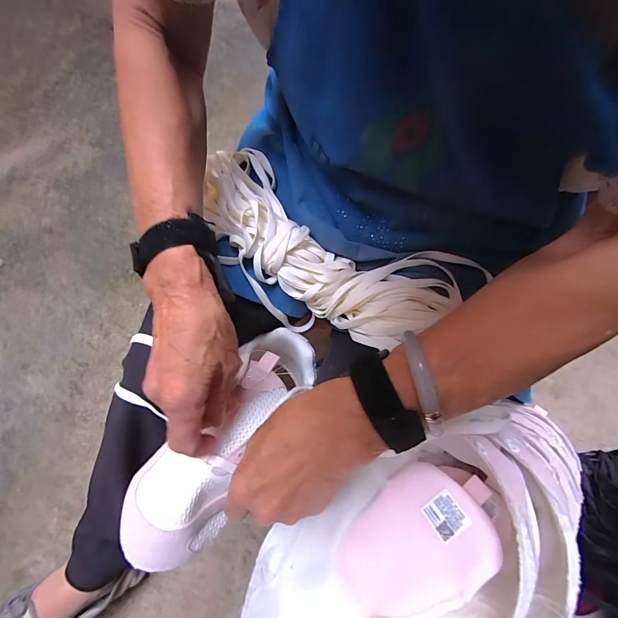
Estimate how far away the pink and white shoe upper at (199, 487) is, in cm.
31.6
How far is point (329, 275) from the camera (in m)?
0.32
